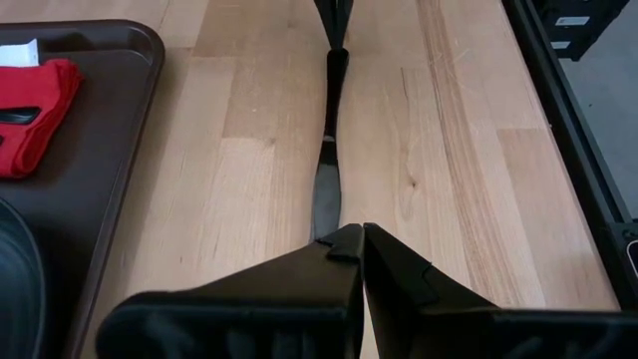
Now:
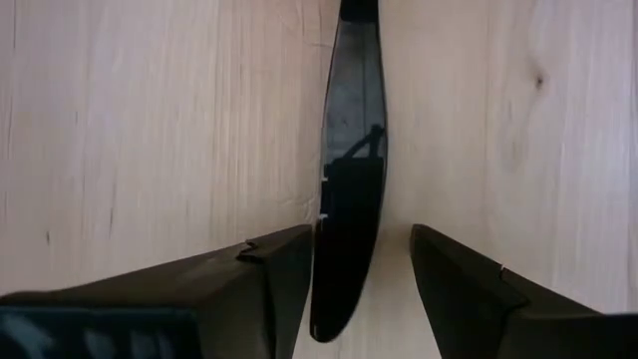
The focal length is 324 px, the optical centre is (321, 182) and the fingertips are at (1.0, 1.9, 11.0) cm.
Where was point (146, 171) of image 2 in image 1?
[235, 226]
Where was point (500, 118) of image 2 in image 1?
[399, 200]
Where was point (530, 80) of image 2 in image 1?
[410, 184]
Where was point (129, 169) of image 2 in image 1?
[227, 226]
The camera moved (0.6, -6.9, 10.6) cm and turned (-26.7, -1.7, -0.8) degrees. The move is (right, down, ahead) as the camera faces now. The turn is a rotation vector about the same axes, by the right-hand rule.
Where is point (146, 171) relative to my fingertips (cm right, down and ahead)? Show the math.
Match in image 1: (235, 226)
Lens distortion: small
Without the rotation = (235, 226) rotated by (26.7, 1.7, 0.8) degrees = (242, 70)
Shift in y = 70 - 171 = -101 px
Pixels from centre = 70 - 182 = -112 px
Depth = (focal length * move down - pixels from centre * move ahead) / shift = (324 * (-6.9) - (-112) * 10.6) / (-101) = (-2235.6 - (-1187.2)) / (-101) = -1048.4 / (-101) = 10.4 cm
Right of the camera = (x - centre x) * depth / focal length = (146 - 321) * 10.4 / 324 = -5.6 cm
Down from the camera = (y - centre y) * depth / focal length = (171 - 182) * 10.4 / 324 = -0.4 cm
Offset = (right, down, depth) - fingertips = (-5.6, -0.4, 10.4) - (1.0, 1.9, 11.0) = (-6.6, -2.3, -0.6) cm
Between the fingers? no
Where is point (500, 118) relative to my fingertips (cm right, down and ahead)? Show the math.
Match in image 1: (399, 200)
Lens distortion: small
Without the rotation = (399, 200) rotated by (26.7, 1.7, 0.8) degrees = (418, 42)
Shift in x = 418 - 500 = -82 px
Pixels from centre = 418 - 321 = 97 px
Depth = (focal length * move right - pixels from centre * move ahead) / shift = (324 * 0.6 - 97 * 10.6) / (-82) = (194.4 - 1028.2) / (-82) = -833.8 / (-82) = 10.2 cm
Right of the camera = (x - centre x) * depth / focal length = (500 - 321) * 10.2 / 324 = 5.6 cm
Down from the camera = (y - centre y) * depth / focal length = (118 - 182) * 10.2 / 324 = -2.0 cm
Offset = (right, down, depth) - fingertips = (5.6, -2.0, 10.2) - (1.0, 1.9, 11.0) = (4.6, -3.9, -0.8) cm
Between the fingers? no
